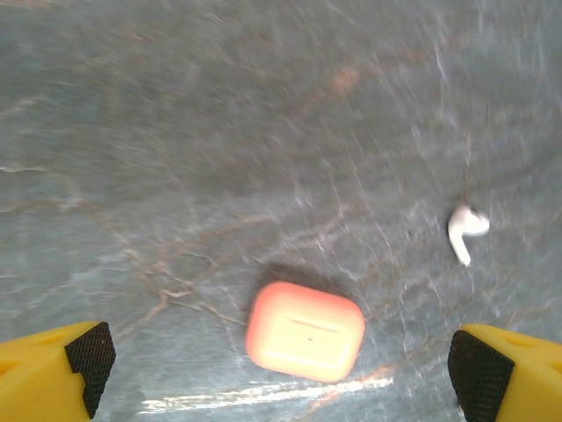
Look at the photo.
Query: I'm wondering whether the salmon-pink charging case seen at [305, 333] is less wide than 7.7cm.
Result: yep
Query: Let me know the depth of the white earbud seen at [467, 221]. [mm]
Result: The white earbud seen at [467, 221] sits about 193mm away.
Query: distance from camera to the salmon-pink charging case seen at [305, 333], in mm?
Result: Its depth is about 171mm.
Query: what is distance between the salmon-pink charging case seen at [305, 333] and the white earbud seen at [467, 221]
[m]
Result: Approximately 0.110m.
